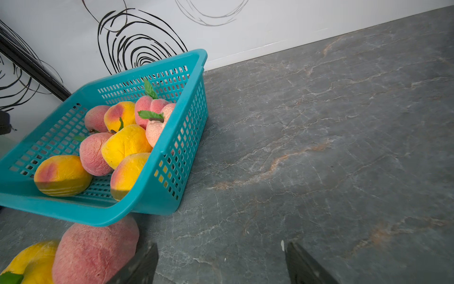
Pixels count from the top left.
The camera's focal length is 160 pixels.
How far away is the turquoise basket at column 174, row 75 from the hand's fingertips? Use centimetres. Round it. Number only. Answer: 29
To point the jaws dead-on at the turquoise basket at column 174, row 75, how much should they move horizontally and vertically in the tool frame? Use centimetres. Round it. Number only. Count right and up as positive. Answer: (-10, 6)
